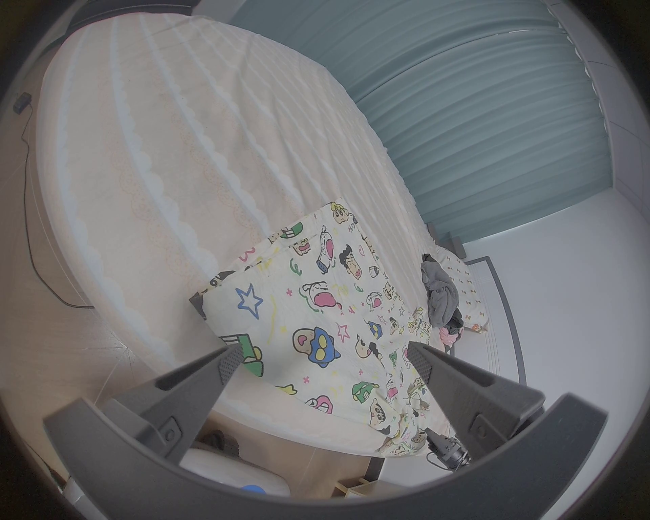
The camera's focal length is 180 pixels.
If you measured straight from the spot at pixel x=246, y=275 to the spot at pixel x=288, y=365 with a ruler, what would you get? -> 89 mm
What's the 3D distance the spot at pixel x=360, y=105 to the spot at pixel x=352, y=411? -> 1714 mm
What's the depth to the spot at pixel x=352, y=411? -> 188 mm
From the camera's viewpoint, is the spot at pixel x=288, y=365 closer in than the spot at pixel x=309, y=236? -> Yes
